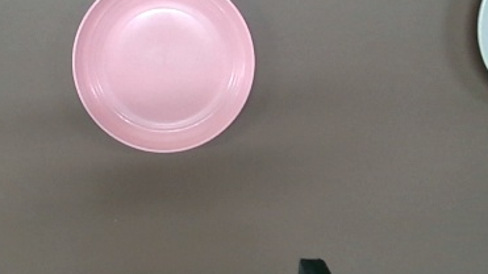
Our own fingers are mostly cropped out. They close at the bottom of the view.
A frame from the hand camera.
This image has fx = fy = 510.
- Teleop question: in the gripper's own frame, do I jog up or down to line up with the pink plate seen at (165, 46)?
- The gripper should go up.
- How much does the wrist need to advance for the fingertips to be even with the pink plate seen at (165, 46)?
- 41.5 centimeters from the fingertips.
